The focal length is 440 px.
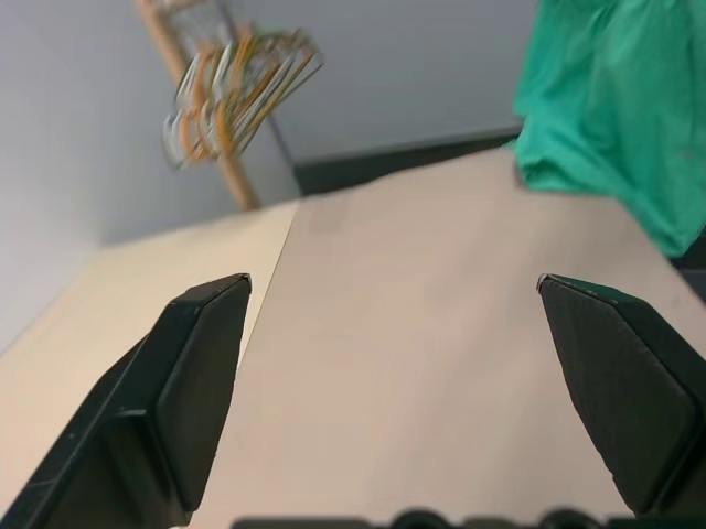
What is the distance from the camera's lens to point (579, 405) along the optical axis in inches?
3.62

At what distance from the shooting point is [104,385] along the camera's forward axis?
63 millimetres

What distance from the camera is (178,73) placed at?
62.3 cm

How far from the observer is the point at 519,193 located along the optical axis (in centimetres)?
53.4

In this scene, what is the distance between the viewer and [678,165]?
47.6 cm

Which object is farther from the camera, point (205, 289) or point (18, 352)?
point (18, 352)

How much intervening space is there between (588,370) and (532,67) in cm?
57.0

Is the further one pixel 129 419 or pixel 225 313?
pixel 225 313

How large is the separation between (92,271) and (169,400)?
2.638 feet

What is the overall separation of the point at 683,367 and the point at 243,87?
605mm

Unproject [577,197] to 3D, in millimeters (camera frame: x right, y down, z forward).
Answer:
(256, -74, 491)

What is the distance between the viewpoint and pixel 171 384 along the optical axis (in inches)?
2.48

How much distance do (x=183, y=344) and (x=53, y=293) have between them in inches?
29.57

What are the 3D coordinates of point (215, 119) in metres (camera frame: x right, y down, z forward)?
(-0.166, -0.179, 0.546)

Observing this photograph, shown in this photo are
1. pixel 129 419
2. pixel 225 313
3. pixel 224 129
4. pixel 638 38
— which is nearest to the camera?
pixel 129 419

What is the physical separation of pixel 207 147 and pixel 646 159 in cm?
51.9

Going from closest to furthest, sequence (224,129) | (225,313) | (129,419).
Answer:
(129,419)
(225,313)
(224,129)

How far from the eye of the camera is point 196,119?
55.3 cm

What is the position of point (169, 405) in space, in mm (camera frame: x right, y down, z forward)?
(-26, 20, 62)

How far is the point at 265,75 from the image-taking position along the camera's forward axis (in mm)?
648

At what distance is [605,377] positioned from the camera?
81 millimetres

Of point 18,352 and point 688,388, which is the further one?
point 18,352
